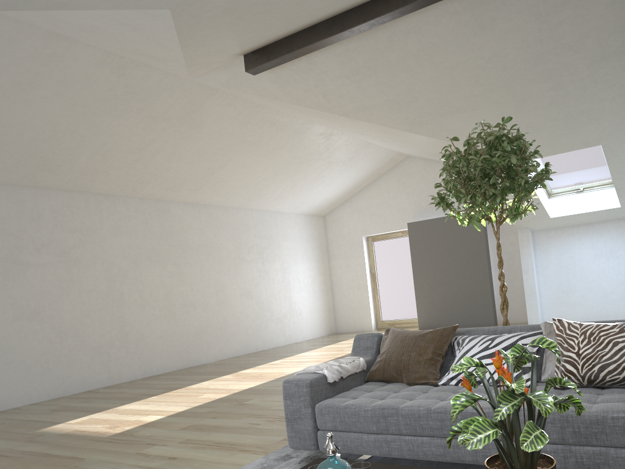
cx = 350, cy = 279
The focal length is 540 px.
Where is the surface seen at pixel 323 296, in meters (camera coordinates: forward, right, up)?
(12.45, -0.60, -0.39)

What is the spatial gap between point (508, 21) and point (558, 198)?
426cm

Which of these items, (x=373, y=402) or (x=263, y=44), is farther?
(x=263, y=44)

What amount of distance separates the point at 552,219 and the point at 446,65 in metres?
4.11

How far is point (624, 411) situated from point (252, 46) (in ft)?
16.1

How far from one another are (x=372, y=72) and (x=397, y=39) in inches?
22.3

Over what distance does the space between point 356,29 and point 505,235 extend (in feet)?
20.7

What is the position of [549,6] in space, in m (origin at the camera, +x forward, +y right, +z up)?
(5.00, 1.84, 2.52)

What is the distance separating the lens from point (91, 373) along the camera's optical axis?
7.52m

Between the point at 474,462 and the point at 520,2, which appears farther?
the point at 520,2

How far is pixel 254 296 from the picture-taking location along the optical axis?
1047cm

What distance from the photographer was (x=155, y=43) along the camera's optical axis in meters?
4.49

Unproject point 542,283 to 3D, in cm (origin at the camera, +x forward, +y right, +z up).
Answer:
(941, 335, -6)

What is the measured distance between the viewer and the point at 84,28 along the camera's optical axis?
14.7 feet

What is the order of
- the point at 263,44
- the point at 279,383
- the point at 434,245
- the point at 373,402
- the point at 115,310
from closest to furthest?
the point at 373,402, the point at 263,44, the point at 279,383, the point at 115,310, the point at 434,245

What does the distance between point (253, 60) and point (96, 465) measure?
4.26 m

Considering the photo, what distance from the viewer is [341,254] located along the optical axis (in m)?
12.6

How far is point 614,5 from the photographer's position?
194 inches

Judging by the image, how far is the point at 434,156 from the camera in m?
10.1

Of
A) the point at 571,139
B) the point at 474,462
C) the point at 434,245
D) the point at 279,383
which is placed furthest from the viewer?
the point at 434,245

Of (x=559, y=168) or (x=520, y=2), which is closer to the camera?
(x=520, y=2)

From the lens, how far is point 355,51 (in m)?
5.76

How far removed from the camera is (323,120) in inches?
311
